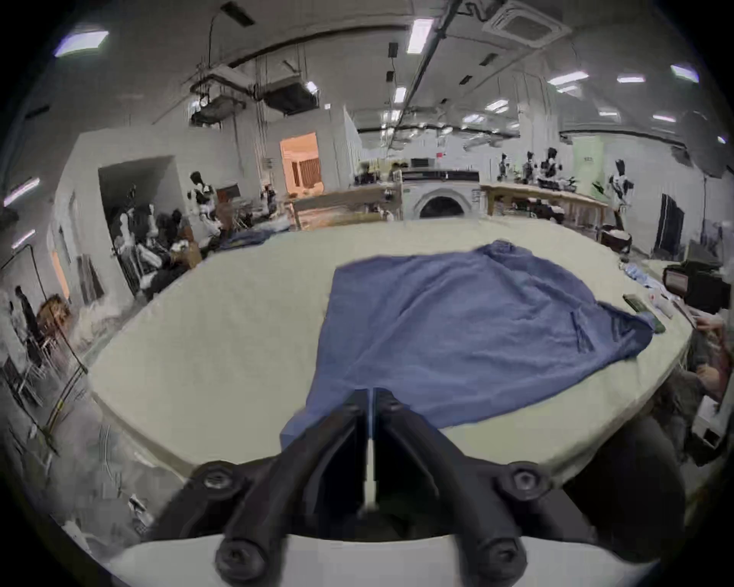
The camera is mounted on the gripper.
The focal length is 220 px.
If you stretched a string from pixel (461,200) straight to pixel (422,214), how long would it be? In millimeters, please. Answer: Around 310mm, point to point.
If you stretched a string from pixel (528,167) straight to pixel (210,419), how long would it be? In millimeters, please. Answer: Around 6256mm, point to point.
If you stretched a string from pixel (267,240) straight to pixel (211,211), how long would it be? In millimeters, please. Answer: Around 3051mm, point to point.
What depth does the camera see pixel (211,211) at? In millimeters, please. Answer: Its depth is about 2892mm.
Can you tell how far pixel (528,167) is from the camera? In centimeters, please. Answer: Close to 370.9cm.
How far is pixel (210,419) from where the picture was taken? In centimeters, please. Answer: Maybe 20.8cm.
